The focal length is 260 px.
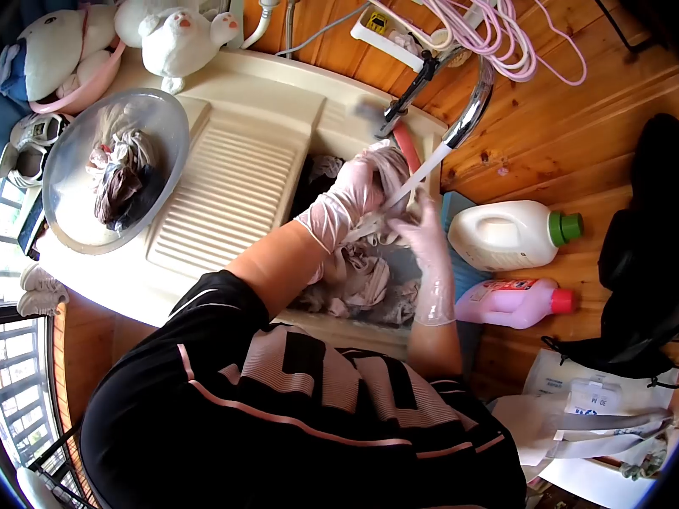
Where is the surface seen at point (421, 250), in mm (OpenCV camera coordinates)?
(128, -6, 393)

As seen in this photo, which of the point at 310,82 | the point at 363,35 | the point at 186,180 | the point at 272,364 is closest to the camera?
the point at 272,364

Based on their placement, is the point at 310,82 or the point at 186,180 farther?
the point at 310,82

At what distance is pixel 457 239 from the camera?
47.8 cm

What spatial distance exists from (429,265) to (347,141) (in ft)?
1.12

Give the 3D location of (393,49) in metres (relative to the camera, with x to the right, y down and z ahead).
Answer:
(0.091, -0.323, 0.312)

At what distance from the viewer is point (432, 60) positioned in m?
0.30

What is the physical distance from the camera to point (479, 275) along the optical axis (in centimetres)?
54.0

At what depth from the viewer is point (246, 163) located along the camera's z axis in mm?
473

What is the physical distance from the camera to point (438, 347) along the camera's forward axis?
13.61 inches

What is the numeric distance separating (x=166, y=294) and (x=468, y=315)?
550mm

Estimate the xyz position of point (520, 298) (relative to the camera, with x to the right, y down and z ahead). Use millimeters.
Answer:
(316, 78, 371)

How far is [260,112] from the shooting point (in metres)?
0.49

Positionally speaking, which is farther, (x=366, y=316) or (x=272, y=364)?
(x=366, y=316)

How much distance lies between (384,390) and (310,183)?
48.6 centimetres

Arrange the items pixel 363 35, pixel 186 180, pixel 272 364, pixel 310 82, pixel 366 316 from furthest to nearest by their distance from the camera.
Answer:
pixel 366 316
pixel 310 82
pixel 186 180
pixel 363 35
pixel 272 364

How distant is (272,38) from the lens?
1.345ft

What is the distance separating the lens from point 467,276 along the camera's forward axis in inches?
20.59

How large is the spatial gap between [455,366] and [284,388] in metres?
0.29

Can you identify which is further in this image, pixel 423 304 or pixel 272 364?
pixel 423 304

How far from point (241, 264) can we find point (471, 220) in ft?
1.27

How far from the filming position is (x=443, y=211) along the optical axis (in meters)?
0.53

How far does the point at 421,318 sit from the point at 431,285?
0.186ft
